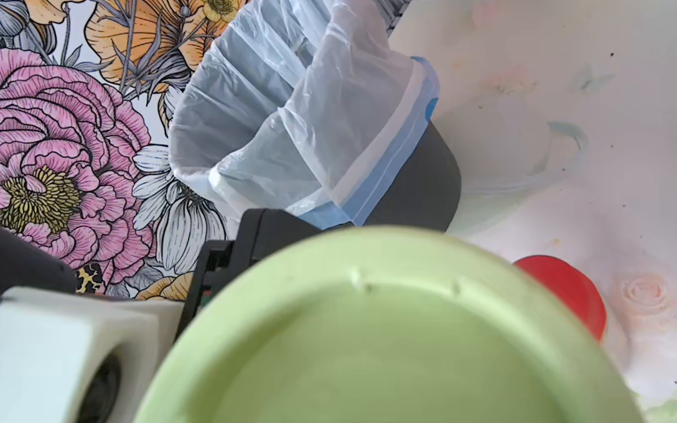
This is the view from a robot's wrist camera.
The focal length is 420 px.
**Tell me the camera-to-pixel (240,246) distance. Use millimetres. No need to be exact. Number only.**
158

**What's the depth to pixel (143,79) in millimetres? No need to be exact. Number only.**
626

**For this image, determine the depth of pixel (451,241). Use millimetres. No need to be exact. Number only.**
61

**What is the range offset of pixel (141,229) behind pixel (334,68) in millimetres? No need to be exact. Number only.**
384

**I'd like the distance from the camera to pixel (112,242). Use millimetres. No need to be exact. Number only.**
673

